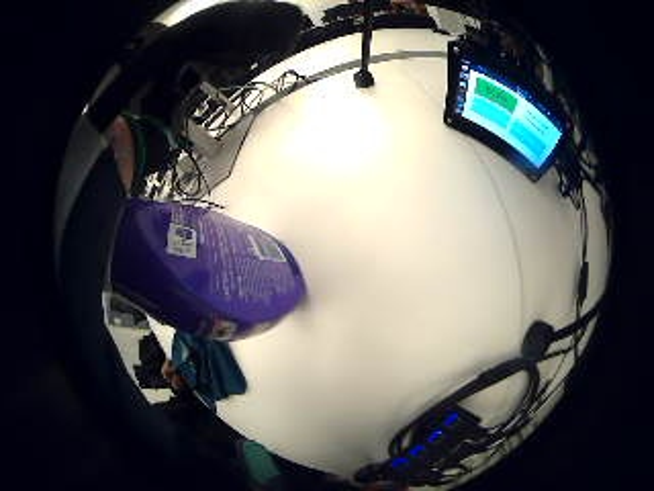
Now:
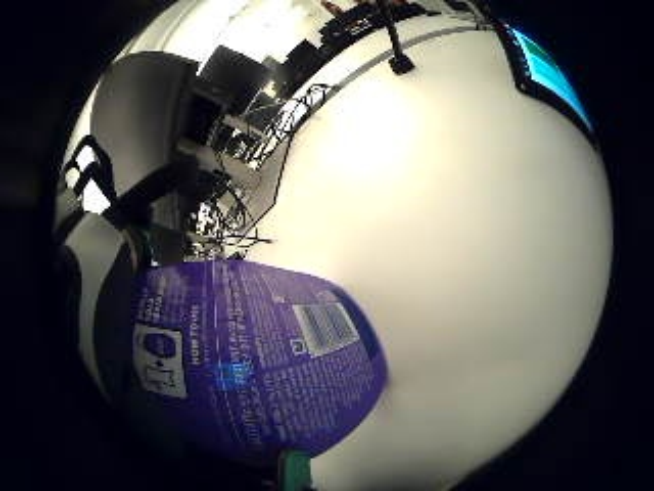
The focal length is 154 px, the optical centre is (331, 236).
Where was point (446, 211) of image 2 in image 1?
[336, 196]
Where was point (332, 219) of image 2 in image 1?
[273, 193]
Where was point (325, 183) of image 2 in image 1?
[274, 165]
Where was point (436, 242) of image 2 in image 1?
[326, 212]
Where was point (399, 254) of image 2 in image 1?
[306, 217]
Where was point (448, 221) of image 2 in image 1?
[335, 202]
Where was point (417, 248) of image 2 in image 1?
[316, 215]
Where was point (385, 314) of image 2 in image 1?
[294, 250]
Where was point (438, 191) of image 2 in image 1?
[336, 184]
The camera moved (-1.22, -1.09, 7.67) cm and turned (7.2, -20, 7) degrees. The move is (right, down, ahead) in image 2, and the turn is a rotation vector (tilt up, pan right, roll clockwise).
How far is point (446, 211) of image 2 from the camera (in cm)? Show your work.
Match in image 1: (336, 196)
Lens distortion: too large to triangulate
Depth ≈ 7.9 cm
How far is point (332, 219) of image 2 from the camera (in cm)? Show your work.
Match in image 1: (273, 193)
Lens distortion: small
With the camera's turn undone = (273, 193) rotated by (-7.2, 20, -7) degrees = (327, 219)
Parallax in x = 327 - 332 = -5 px, too small to triangulate
Depth ≈ 15.3 cm
